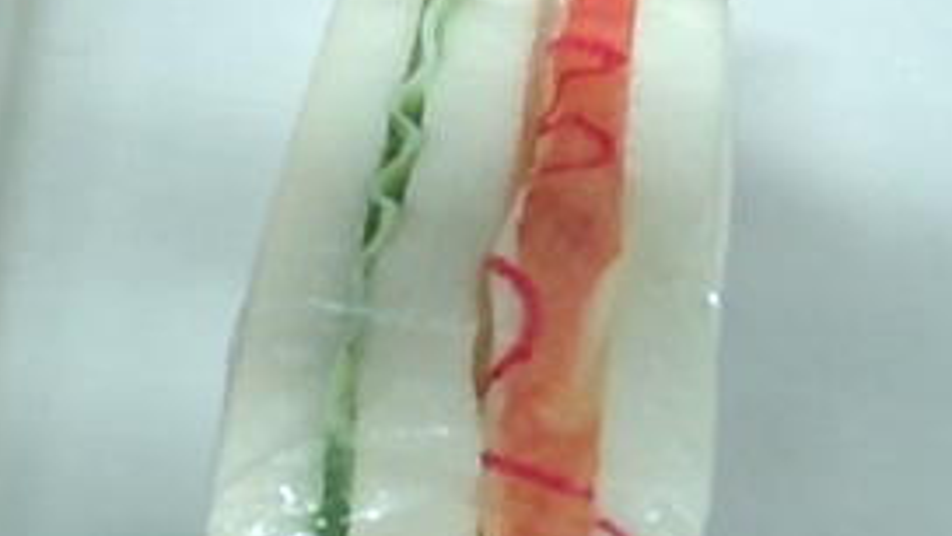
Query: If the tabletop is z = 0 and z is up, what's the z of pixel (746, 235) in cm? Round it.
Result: Relative to the tabletop, the height of pixel (746, 235) is 0 centimetres.
